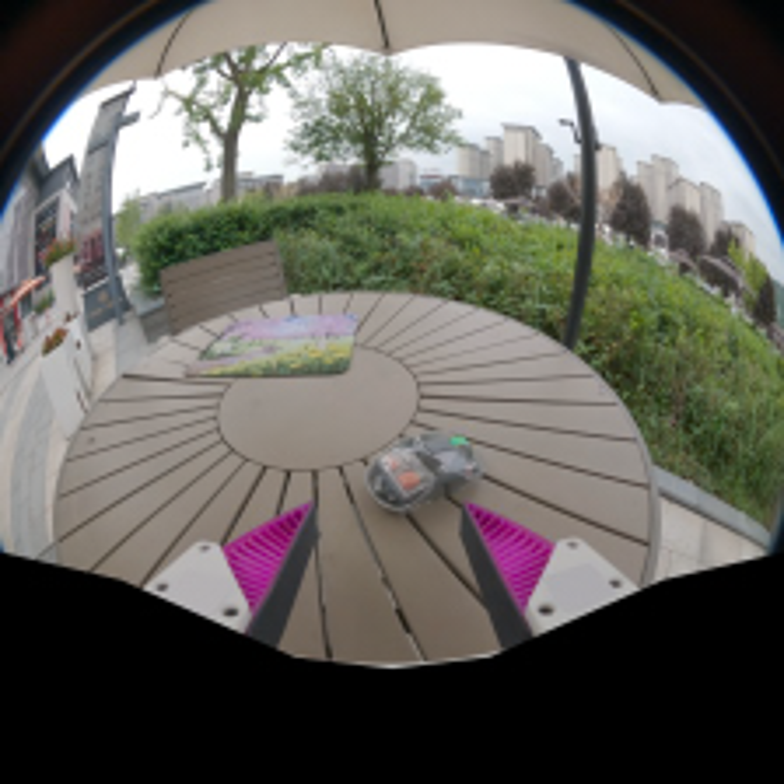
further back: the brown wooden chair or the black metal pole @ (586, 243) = brown wooden chair
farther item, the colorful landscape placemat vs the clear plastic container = colorful landscape placemat
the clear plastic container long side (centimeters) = 9.4
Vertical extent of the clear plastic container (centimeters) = 2.3
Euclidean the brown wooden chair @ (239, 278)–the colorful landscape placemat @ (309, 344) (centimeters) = 79.6
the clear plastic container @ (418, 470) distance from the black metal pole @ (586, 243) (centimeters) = 84.4
